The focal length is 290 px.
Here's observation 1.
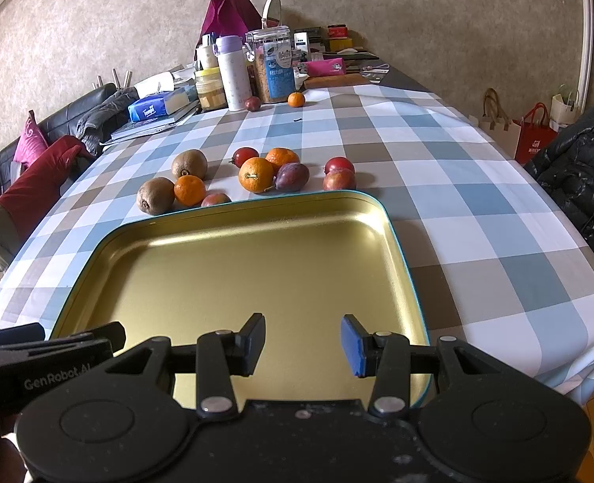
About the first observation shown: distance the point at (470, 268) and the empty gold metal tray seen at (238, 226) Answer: 0.229 m.
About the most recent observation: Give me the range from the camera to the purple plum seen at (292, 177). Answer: 0.331 m.
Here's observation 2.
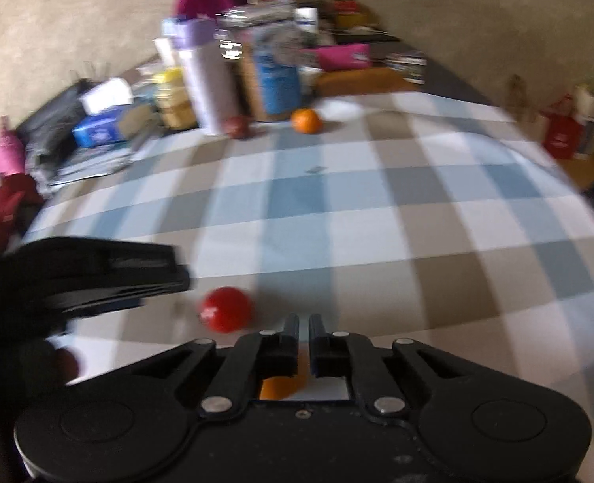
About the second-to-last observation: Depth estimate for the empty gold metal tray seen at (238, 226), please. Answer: 0.301 m.
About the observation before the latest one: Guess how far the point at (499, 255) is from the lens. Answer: 0.233 m.
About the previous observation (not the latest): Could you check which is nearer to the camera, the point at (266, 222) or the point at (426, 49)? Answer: The point at (266, 222).
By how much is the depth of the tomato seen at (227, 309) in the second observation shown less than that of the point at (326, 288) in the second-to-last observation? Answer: 0.046 m.
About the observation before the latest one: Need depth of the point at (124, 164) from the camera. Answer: 0.537 m.
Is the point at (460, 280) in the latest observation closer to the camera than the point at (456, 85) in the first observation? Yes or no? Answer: Yes.
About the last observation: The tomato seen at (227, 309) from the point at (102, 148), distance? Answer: 0.506 m.
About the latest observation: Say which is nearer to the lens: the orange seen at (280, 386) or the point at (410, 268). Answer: The orange seen at (280, 386).
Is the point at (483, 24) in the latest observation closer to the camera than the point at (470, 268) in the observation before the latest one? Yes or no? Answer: No.
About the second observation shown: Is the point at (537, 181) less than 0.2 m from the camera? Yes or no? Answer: No.
